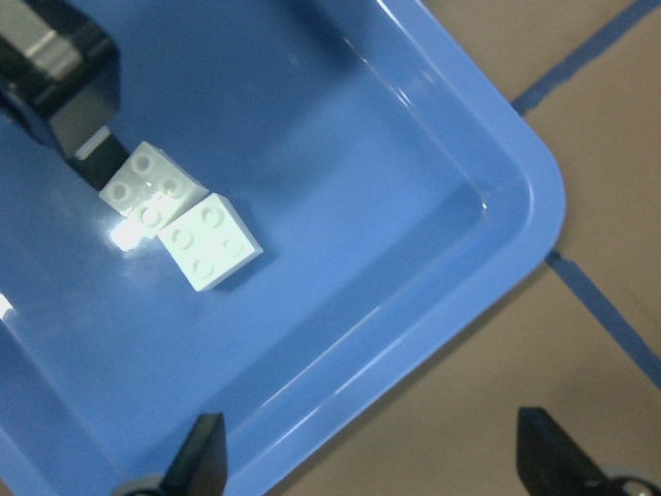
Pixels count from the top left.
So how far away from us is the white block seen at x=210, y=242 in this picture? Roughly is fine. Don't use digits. twenty-one centimetres
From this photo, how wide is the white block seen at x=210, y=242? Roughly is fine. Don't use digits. three centimetres
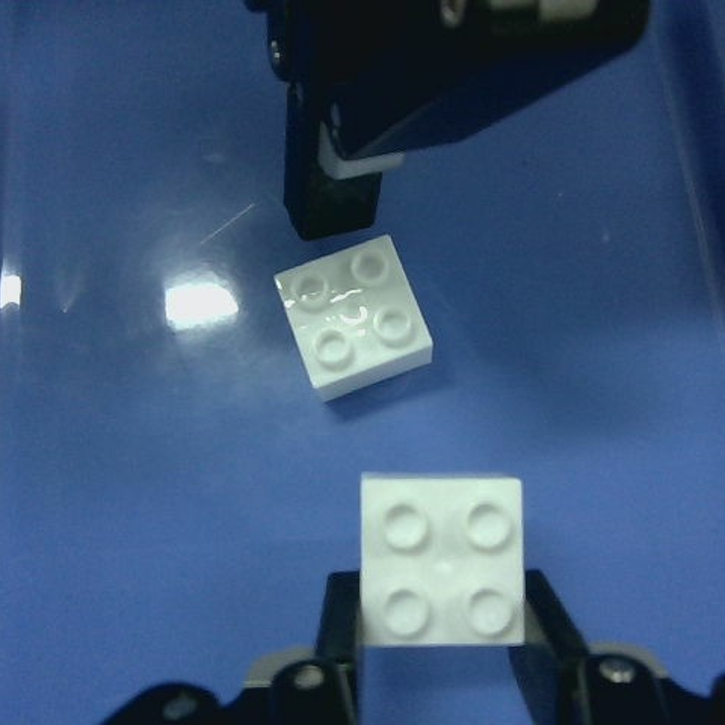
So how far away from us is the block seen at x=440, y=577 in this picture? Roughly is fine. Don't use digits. thirteen centimetres
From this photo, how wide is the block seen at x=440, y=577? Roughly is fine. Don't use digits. three centimetres
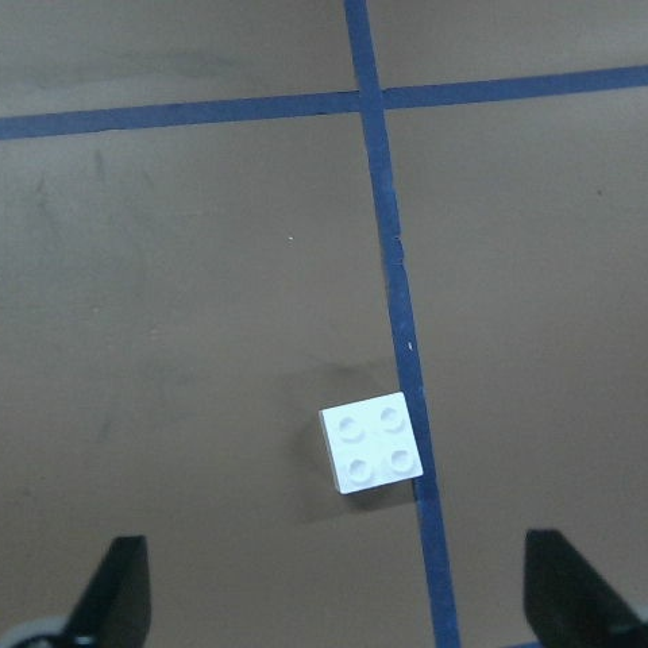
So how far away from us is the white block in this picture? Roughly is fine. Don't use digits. twenty-three centimetres
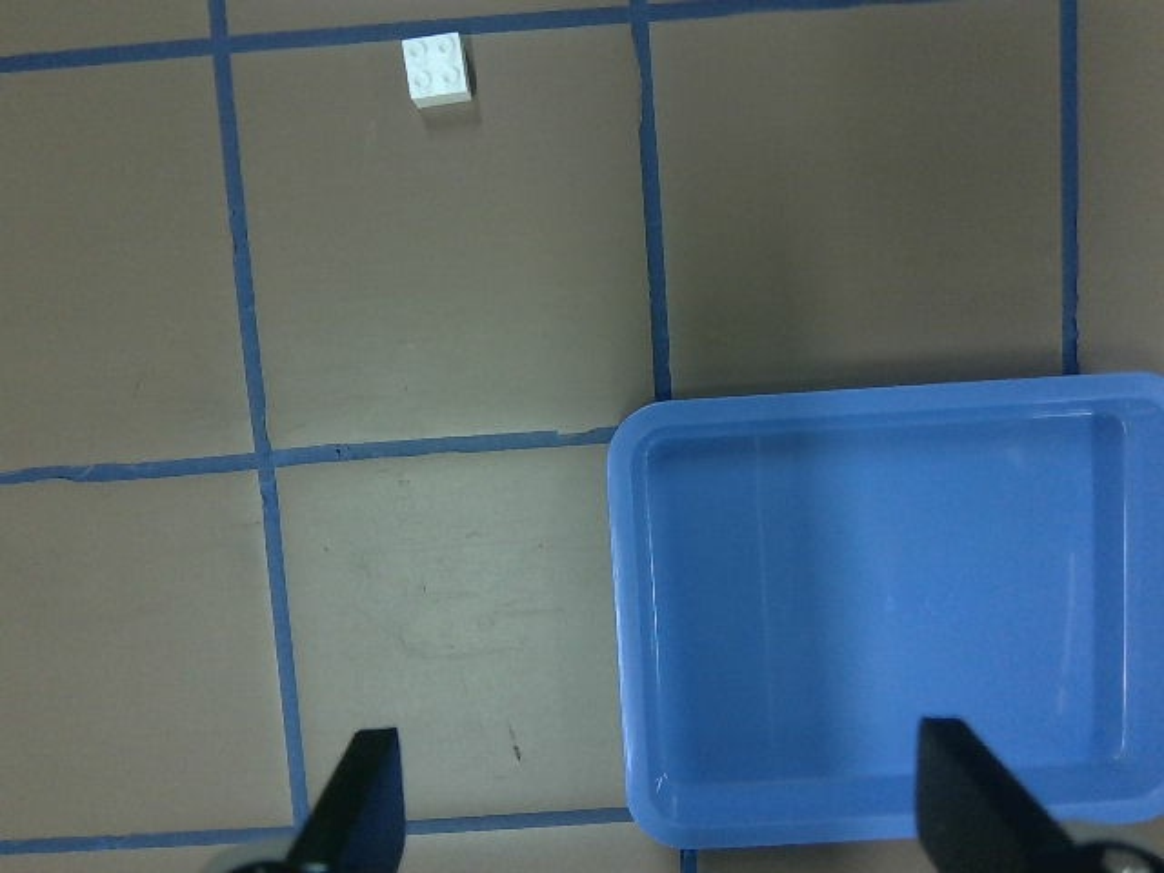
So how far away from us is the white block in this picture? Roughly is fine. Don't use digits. forty-six centimetres
